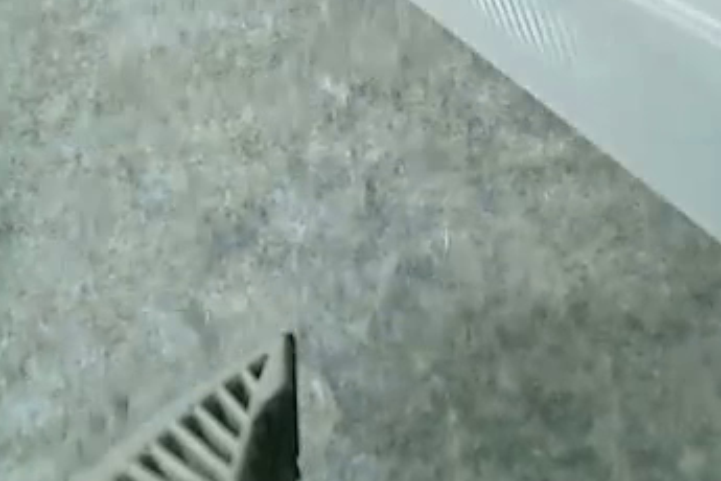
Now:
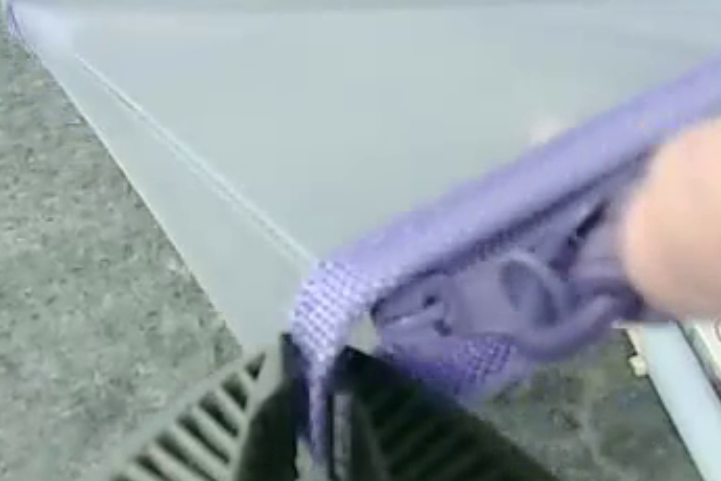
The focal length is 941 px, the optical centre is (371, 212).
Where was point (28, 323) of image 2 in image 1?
[156, 125]
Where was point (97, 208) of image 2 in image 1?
[245, 6]
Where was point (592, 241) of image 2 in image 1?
moved
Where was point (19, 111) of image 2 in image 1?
out of view
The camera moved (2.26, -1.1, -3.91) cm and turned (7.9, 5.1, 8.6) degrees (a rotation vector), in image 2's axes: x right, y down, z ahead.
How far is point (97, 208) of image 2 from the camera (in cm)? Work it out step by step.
In image 1: (245, 6)
Lens distortion: small
With the camera's turn undone = (245, 6) rotated by (-7.9, -5.1, -8.6) degrees = (142, 163)
Parallax in x = 142 - 97 = 45 px
Pixels from centre = 142 - 371 = -229 px
Depth = (focal length * move right - pixels from centre * move ahead) / parallax = (941 * 2.26 - (-229) * (-3.91)) / 45 = (2126.66 - 895.39) / 45 = 1231.27 / 45 = 27.4 cm
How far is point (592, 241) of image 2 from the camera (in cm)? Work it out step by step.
In image 1: it moved, so can't triangulate
Depth by eye ~ 12.8 cm
